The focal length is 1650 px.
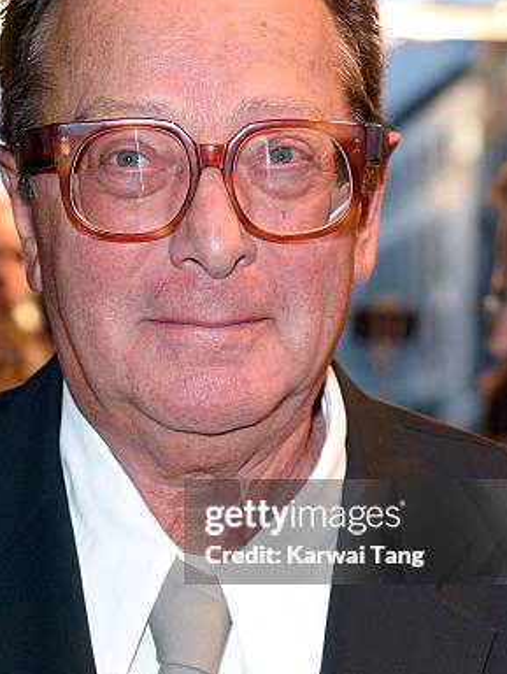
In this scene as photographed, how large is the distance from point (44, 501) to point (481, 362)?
5.39m

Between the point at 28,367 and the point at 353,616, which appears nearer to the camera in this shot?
the point at 353,616

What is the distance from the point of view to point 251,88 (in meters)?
1.78

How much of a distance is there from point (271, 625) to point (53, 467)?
12.2 inches

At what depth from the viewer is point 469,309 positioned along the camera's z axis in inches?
291

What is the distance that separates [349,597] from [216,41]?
2.08ft

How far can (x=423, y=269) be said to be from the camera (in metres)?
7.48

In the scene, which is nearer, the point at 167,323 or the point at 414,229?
the point at 167,323

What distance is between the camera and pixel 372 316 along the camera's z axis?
6973 millimetres

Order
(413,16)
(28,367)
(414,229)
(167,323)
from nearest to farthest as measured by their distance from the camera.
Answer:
(167,323) → (28,367) → (413,16) → (414,229)

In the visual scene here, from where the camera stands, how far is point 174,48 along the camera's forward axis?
177cm

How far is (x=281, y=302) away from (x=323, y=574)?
1.07 feet

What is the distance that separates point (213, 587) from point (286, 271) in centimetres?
36

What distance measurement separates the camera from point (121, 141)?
5.83 ft

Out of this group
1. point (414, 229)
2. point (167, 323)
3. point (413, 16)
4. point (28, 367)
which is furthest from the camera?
point (414, 229)

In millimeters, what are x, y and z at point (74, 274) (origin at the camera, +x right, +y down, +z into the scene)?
(-198, -69, 1817)

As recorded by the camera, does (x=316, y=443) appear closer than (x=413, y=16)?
Yes

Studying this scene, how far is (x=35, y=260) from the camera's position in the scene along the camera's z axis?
2.00 metres

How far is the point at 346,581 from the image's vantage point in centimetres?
187

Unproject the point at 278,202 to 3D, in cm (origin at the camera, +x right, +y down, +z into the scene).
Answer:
(3, -15, 181)

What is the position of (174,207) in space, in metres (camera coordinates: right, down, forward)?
(-0.09, -0.14, 1.78)

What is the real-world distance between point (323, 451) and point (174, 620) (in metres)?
0.31

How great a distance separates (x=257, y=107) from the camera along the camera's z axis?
5.82 ft
